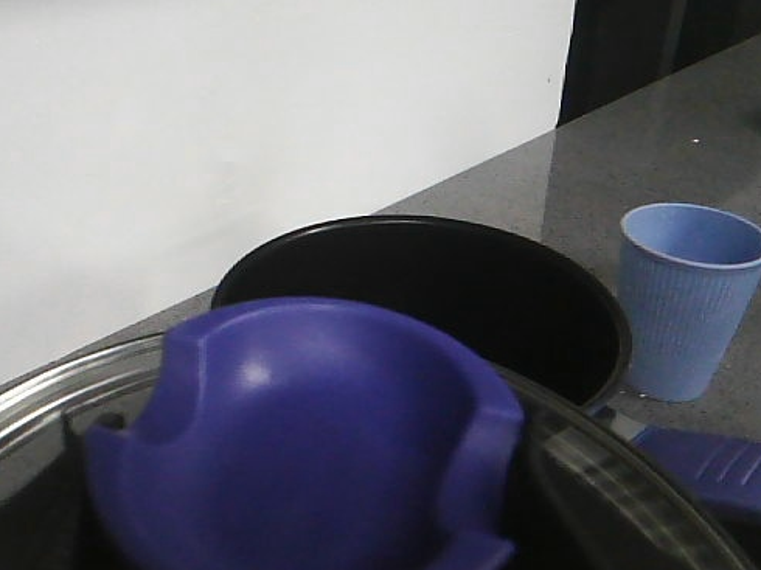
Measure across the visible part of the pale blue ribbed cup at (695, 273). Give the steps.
Real span ≈ 12.2 cm
Opposite edges: (688, 400), (699, 205)
Span in the image = √((699 - 688)² + (400 - 205)²) = 195 px
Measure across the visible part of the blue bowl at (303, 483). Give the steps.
Real span ≈ 5.1 cm
Opposite edges: (89, 451), (504, 483)
Span in the image = √((504 - 89)² + (483 - 451)²) = 416 px
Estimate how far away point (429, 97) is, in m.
0.681
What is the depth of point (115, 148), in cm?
48.8
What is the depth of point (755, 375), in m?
0.511
